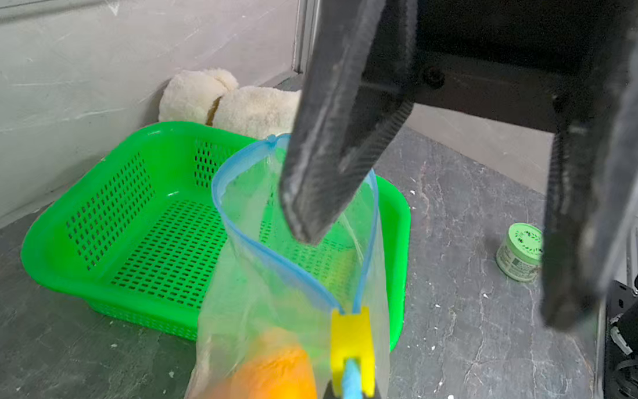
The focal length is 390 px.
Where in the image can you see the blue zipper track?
(221, 182)

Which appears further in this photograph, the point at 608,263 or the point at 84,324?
the point at 84,324

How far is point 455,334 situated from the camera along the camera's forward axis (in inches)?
19.25

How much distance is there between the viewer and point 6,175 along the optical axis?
53.1 cm

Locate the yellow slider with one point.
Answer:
(352,344)

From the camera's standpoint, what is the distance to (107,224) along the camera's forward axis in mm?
484

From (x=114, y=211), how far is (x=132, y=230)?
4.0 centimetres

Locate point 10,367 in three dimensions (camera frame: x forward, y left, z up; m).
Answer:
(0.407, 0.293, -0.149)

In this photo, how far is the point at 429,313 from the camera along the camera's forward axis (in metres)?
0.505

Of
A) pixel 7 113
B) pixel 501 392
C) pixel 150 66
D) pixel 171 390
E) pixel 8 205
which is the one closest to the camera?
pixel 171 390

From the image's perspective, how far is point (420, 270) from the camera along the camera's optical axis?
553mm

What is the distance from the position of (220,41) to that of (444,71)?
69.7cm

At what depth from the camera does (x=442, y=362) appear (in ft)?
1.517

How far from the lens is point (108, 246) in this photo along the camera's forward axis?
0.490 m

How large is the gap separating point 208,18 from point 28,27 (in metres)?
0.276

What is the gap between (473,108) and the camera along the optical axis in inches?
4.55

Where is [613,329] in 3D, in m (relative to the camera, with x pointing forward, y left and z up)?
(0.503, -0.400, -0.164)

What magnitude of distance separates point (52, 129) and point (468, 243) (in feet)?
2.023

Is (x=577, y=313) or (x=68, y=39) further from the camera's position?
(x=68, y=39)
